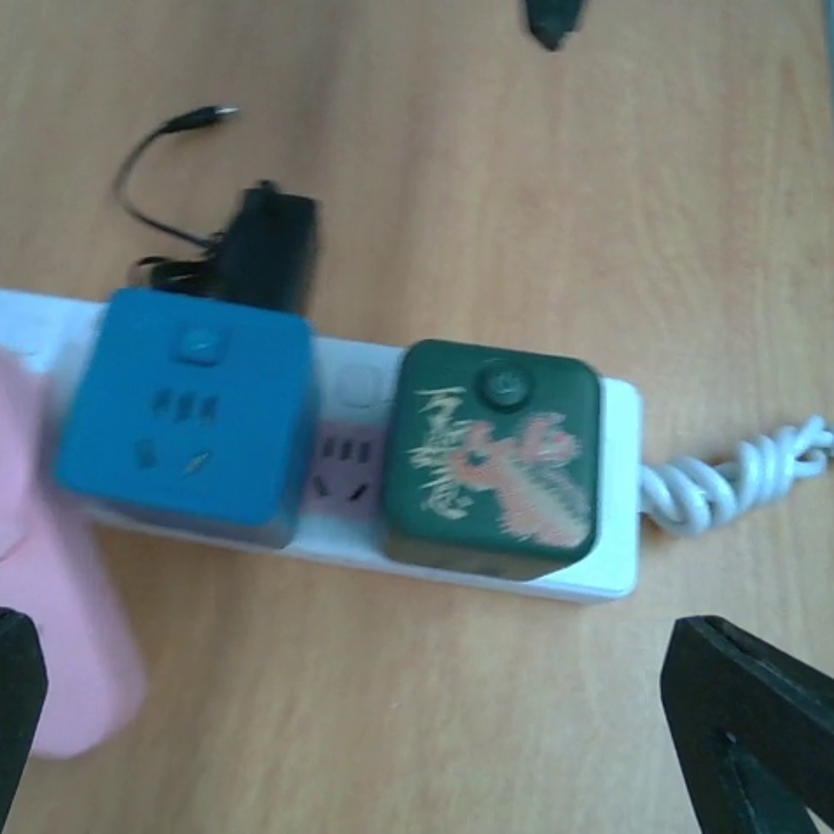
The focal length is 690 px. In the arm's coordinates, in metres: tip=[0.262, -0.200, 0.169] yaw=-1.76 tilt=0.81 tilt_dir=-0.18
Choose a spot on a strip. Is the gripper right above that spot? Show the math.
Strip: pixel (618, 520)
Spot straight below the gripper: (357, 659)
Error right in the picture ≈ 0.087 m
Error up in the picture ≈ 0.045 m
Picture right, in the arm's axes = (cos(yaw), sin(yaw)) = (cos(-1.76), sin(-1.76)) = (-0.188, -0.982)
Picture up, in the arm's axes = (-sin(yaw), cos(yaw)) = (0.982, -0.188)
Move = error right · picture right + error up · picture up = 0.087 · (-0.188, -0.982) + 0.045 · (0.982, -0.188) = (0.028, -0.094) m
Goal = tip + move = (0.262, -0.200) + (0.028, -0.094) = (0.290, -0.294) m
Length of the move = √(0.028² + (-0.094)²) = 0.098 m
Lined up (within 0.02 m)? 0.098 ≥ 0.02, so no
